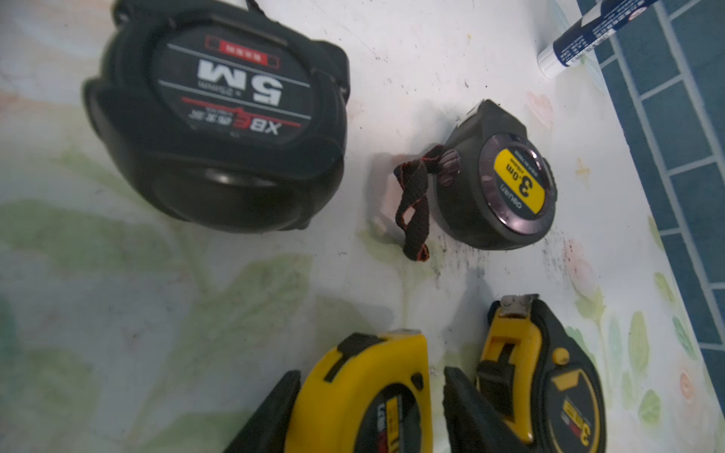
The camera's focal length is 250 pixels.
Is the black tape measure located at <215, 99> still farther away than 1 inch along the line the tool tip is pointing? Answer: no
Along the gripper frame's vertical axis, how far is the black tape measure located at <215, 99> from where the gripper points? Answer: up 8.8 cm
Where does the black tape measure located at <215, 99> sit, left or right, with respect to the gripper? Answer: left
